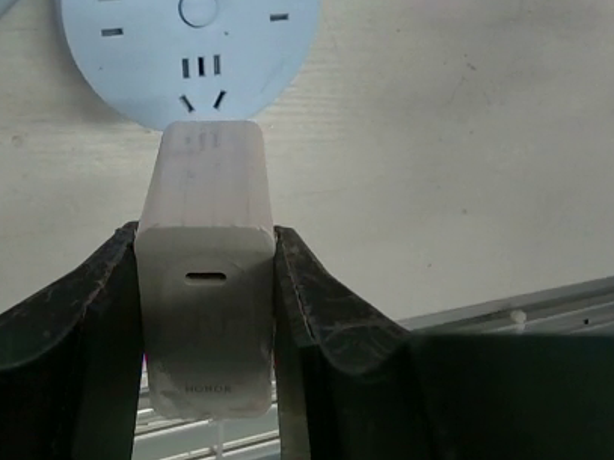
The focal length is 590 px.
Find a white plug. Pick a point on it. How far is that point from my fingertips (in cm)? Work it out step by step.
Where the fingertips would meet: at (211, 239), depth: about 14.9 cm
White plug: at (205, 234), depth: about 11.8 cm
Forward = object depth - fingertip depth = 11.8 - 14.9 = -3.1 cm
Right of the fingertips: about 0.0 cm
Down from the fingertips: about -0.4 cm
Straight-line distance = sqrt(forward^2 + right^2 + down^2) = sqrt((-3.1)^2 + 0.0^2 + (-0.4)^2) = 3.1 cm
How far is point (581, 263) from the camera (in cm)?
40.1
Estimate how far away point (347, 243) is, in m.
0.327
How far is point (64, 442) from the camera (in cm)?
7.6
